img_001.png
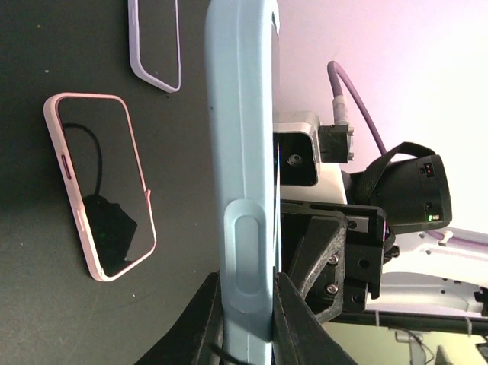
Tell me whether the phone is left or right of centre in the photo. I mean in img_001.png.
left
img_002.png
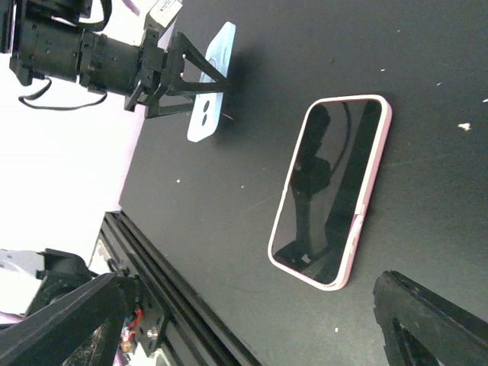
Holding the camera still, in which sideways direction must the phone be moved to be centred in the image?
left
